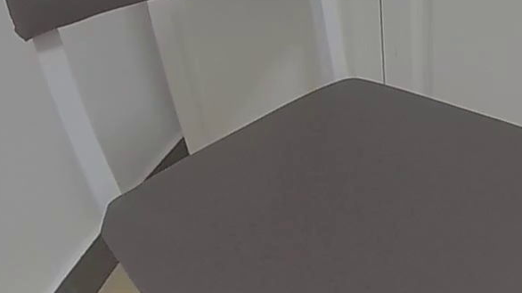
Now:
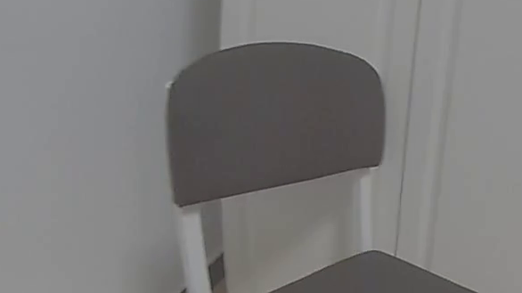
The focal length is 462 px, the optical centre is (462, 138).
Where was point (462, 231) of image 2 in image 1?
[471, 43]
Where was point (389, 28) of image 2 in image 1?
out of view
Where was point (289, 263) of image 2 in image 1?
[256, 115]
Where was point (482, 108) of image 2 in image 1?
out of view
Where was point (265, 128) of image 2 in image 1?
out of view
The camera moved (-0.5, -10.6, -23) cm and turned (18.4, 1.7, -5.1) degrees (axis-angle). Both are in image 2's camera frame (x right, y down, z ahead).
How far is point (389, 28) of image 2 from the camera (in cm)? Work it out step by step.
In image 1: out of view, so can't triangulate
Depth by eye ≈ 83.1 cm
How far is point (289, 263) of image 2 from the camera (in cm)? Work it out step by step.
In image 1: (256, 115)
Lens distortion: too large to triangulate
Depth by eye ≈ 95.3 cm
